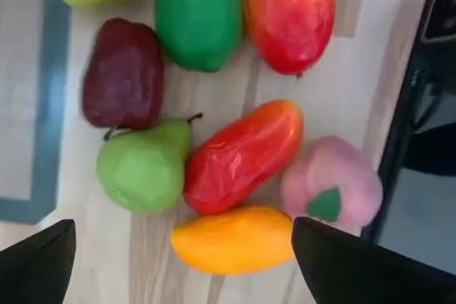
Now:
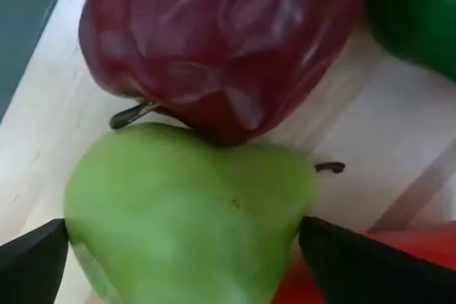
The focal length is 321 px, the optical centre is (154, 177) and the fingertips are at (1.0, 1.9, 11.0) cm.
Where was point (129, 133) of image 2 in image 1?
[111, 140]
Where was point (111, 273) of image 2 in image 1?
[123, 191]
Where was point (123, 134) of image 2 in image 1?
[109, 142]
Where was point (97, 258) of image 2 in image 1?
[117, 189]
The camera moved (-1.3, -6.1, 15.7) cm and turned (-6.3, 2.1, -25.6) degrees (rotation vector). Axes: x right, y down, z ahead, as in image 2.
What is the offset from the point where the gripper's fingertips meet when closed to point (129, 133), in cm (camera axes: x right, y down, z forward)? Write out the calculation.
In image 1: (111, 140)
Lens distortion: small
Corrected for the turn = (111, 140) rotated by (6.3, -2.1, 25.6) degrees = (127, 86)
Shift in y = 86 - 133 = -47 px
Pixels from centre = 86 - 177 = -91 px
Depth = (focal length · move down - pixels from centre · move ahead) / shift = (321 · (-6.1) - (-91) · 15.7) / (-47) = (-1958.1 - (-1428.7)) / (-47) = -529.4 / (-47) = 11.3 cm
Right of the camera = (x - centre x) · depth / focal length = (129 - 154) · 11.3 / 321 = -0.9 cm
Down from the camera = (y - centre y) · depth / focal length = (133 - 177) · 11.3 / 321 = -1.5 cm
Offset = (right, down, depth) - fingertips = (-0.9, -1.5, 11.3) - (1.0, 1.9, 11.0) = (-1.9, -3.4, 0.3) cm
Between the fingers? no
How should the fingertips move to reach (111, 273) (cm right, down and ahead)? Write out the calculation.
In image 1: (123, 191)
Lens distortion: small
Corrected for the turn = (123, 191) rotated by (6.3, -2.1, 25.6) degrees = (116, 139)
Shift in y = 139 - 273 = -134 px
Pixels from centre = 139 - 177 = -38 px
Depth = (focal length · move down - pixels from centre · move ahead) / shift = (321 · (-6.1) - (-38) · 15.7) / (-134) = (-1958.1 - (-596.6)) / (-134) = -1361.5 / (-134) = 10.2 cm
Right of the camera = (x - centre x) · depth / focal length = (111 - 154) · 10.2 / 321 = -1.4 cm
Down from the camera = (y - centre y) · depth / focal length = (273 - 177) · 10.2 / 321 = 3.1 cm
Offset = (right, down, depth) - fingertips = (-1.4, 3.1, 10.2) - (1.0, 1.9, 11.0) = (-2.4, 1.2, -0.8) cm
Between the fingers? maybe
